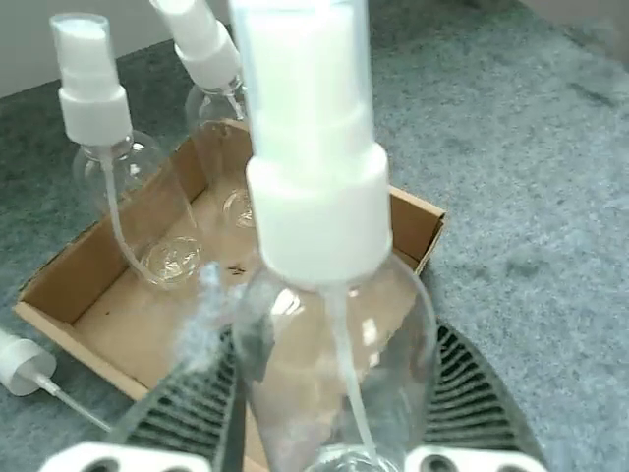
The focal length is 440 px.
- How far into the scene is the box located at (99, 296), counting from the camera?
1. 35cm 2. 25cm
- 2
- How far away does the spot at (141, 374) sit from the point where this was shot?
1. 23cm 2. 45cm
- 1
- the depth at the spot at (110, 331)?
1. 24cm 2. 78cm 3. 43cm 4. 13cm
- 1
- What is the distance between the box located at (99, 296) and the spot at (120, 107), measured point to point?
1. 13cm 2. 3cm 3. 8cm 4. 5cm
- 1
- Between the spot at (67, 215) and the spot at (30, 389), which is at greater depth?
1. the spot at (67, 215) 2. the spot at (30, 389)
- 1
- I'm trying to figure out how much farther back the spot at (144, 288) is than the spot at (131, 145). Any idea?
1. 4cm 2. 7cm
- 2
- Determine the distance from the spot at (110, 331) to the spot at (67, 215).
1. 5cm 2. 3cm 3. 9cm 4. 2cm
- 3
